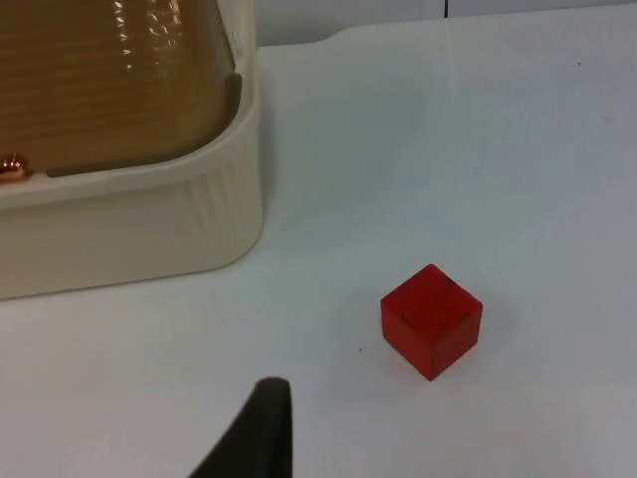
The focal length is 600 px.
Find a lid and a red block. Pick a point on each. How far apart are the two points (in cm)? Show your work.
Lid: at (99, 79), depth: about 38.3 cm
Red block: at (431, 320), depth: about 40.0 cm
Difference across the image: about 26.2 cm
Depth difference = 40.0 - 38.3 = 1.7 cm
Distance = sqrt(difference across the image^2 + depth difference^2) = sqrt(26.2^2 + 1.7^2) = 26.3 cm
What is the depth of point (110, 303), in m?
0.499
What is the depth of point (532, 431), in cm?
39.5
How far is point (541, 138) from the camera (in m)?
0.569
